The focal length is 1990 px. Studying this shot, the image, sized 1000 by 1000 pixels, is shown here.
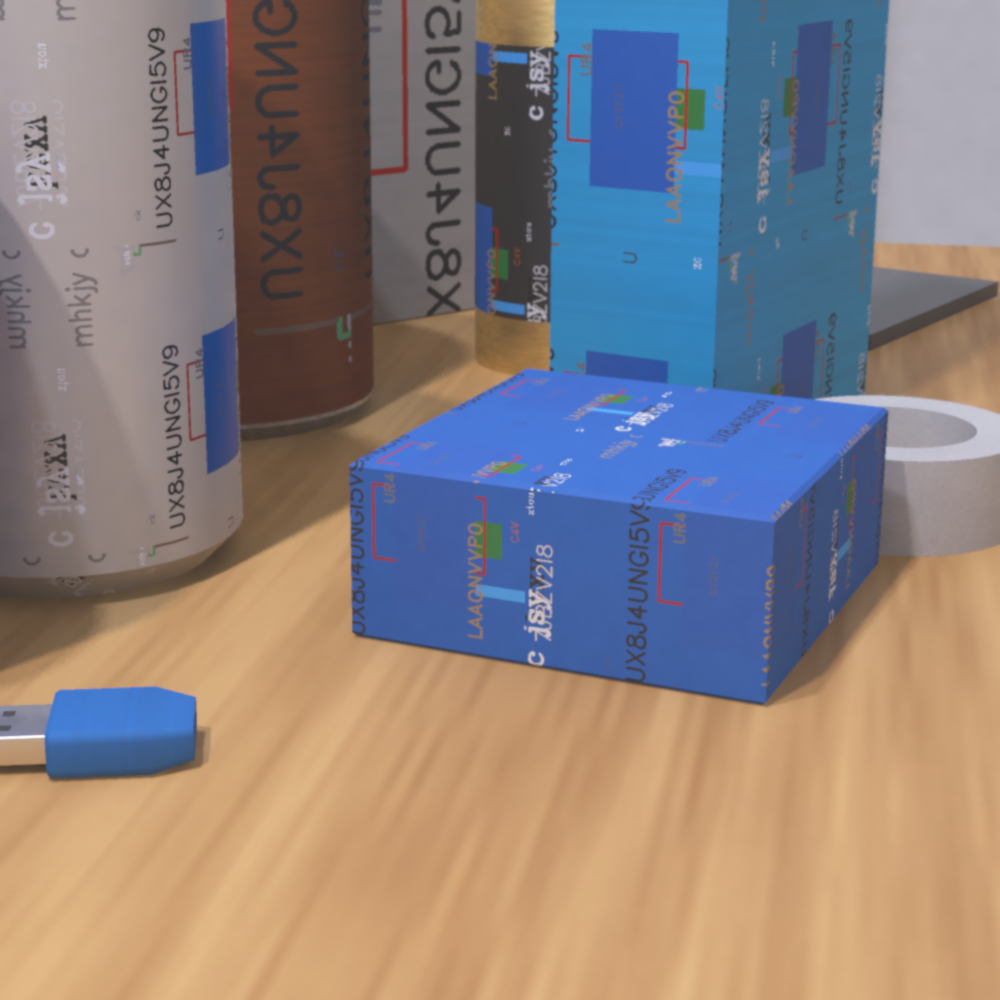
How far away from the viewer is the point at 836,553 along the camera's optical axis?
34.4cm

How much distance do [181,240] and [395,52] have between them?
230mm

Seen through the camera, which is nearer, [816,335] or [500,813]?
[500,813]

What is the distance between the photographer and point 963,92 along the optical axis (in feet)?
6.02

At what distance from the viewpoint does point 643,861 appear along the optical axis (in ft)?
0.86

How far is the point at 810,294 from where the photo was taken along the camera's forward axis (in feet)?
1.47

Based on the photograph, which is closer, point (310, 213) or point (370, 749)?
point (370, 749)

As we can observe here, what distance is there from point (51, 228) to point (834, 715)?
0.496 feet

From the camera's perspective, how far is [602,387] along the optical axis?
1.249 feet

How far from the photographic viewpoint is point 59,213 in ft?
1.09

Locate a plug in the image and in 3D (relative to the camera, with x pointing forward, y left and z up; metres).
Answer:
(101, 732), at (0.284, 0.057, -0.033)

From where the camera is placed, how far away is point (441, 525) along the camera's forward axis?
327 mm

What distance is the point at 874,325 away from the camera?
562 mm

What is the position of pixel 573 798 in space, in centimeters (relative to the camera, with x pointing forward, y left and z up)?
(28.1, -1.0, -4.2)

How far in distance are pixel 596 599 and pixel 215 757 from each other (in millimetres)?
67

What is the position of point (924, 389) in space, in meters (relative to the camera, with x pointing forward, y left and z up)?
(0.510, -0.109, 0.028)

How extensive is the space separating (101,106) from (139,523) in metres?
0.07
